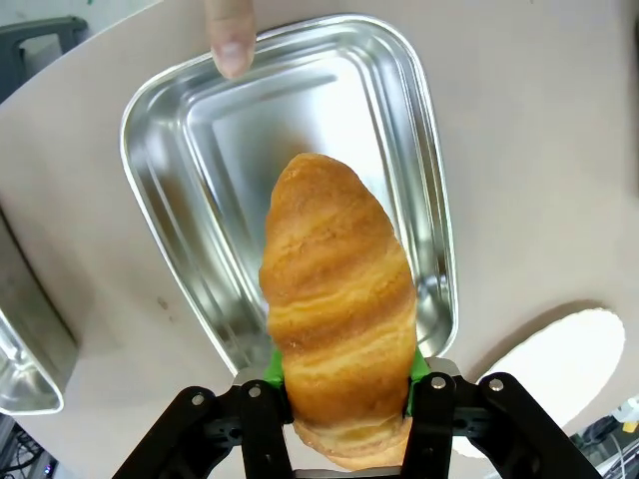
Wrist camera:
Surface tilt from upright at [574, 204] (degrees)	90
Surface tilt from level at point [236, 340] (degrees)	85
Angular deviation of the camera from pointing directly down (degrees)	26
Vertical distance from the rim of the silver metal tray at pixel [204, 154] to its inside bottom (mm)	53
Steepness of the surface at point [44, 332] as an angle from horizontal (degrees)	81
